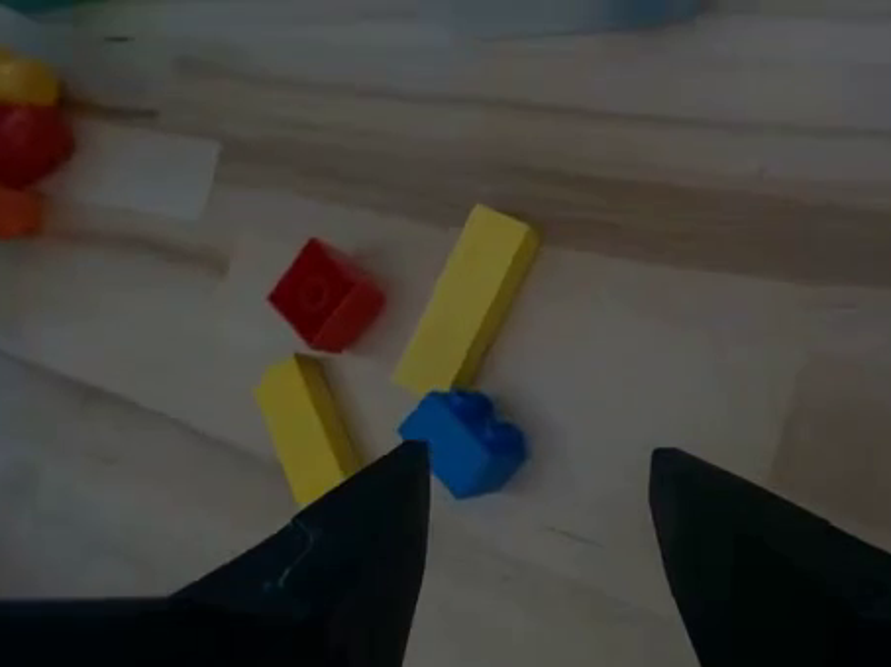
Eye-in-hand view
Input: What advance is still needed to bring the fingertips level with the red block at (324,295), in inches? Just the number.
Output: 5.5
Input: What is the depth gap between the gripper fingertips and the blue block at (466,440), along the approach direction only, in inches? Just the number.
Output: 3.3
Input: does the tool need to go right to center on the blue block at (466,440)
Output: no
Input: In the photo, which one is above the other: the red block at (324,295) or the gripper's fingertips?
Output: the red block at (324,295)
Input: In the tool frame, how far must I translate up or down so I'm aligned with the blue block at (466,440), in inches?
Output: 1.6 down
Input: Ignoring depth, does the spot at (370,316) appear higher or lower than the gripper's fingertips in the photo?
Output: higher
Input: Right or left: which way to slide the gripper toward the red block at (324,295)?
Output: left
